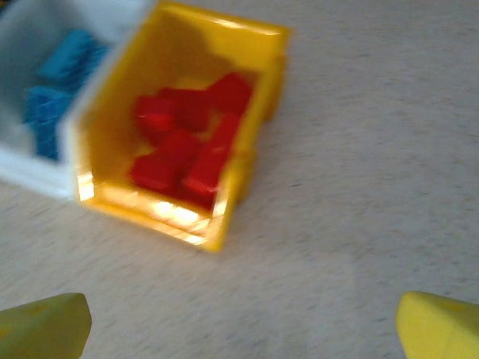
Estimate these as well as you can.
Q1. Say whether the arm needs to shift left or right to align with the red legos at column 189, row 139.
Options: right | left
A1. left

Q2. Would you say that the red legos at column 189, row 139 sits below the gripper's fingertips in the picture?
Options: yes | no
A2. no

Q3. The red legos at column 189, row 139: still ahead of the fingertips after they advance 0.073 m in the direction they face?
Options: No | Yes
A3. Yes

